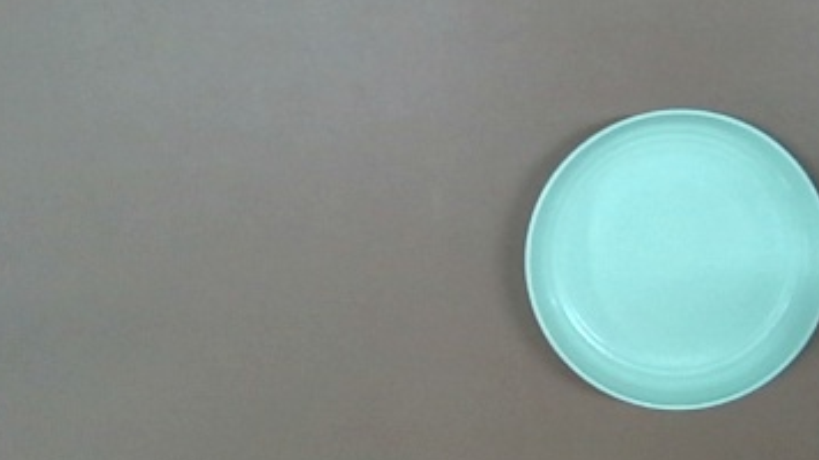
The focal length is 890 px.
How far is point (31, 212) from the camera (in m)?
0.632
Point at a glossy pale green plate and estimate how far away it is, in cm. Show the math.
Location: (677, 235)
Edge pixels: (679, 111), (679, 408)
Size in the image = 408 − 111 = 297 px
Real size ≈ 19.7 cm
Distance from the camera = focal length × real size / size in the image = 890 × 19.7 / 297 = 59.0 cm
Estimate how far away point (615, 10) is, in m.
0.592
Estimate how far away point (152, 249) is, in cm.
63.0
